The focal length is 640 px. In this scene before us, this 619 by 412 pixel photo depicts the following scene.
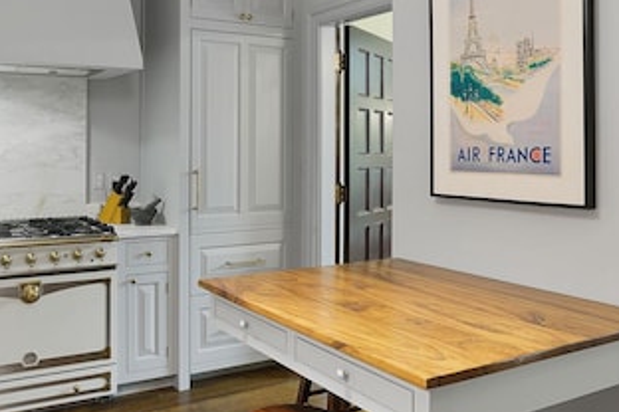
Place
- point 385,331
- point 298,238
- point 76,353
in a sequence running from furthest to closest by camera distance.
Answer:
point 298,238, point 76,353, point 385,331

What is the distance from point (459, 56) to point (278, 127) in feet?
5.54

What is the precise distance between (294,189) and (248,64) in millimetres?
820

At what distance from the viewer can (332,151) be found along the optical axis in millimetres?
3858

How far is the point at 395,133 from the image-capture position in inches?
106

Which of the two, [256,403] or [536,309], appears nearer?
[536,309]

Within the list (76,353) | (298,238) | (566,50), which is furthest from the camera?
(298,238)

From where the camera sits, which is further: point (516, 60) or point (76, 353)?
point (76, 353)

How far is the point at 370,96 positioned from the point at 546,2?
6.69ft

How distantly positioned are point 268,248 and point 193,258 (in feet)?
1.66

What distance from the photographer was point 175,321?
3.61m

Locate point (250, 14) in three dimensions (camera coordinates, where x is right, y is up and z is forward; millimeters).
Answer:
(-351, 1134, 3692)

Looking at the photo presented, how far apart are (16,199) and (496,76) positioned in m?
2.73

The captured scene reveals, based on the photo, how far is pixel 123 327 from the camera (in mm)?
3441

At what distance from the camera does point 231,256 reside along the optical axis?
376cm

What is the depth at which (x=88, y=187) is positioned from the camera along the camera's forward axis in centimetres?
380

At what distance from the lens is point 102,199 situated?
152 inches

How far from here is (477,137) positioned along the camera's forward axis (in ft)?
7.64

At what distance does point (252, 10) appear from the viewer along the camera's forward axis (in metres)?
3.71

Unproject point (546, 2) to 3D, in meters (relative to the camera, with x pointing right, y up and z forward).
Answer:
(0.75, 0.65, 2.10)

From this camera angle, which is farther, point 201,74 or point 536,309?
point 201,74

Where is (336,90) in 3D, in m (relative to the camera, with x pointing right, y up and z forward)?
(0.15, 0.71, 3.87)

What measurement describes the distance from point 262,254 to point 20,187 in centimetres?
149
